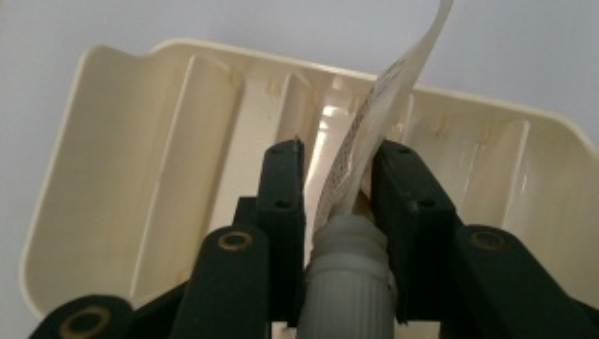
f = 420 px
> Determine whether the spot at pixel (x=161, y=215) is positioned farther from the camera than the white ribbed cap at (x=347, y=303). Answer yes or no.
yes
